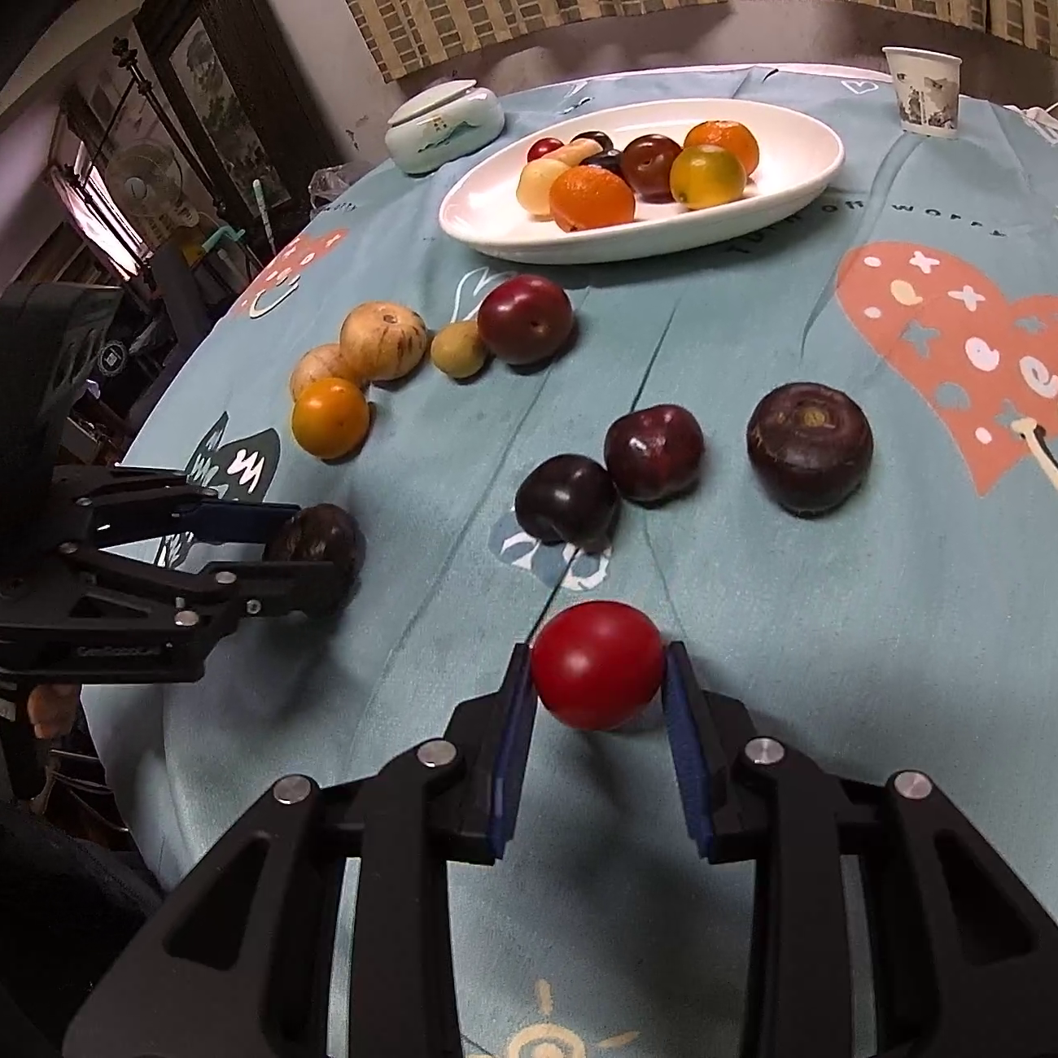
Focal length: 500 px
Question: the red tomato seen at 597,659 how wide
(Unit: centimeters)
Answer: 3.0 centimeters or so.

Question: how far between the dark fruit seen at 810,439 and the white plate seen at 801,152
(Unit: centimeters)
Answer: ~23.9 centimeters

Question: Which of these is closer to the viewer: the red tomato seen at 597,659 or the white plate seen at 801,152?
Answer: The red tomato is the nearer one.

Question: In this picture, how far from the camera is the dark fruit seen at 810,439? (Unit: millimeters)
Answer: Around 136 millimeters.

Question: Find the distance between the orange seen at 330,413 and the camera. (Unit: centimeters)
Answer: It's roughly 19.5 centimeters from the lens.

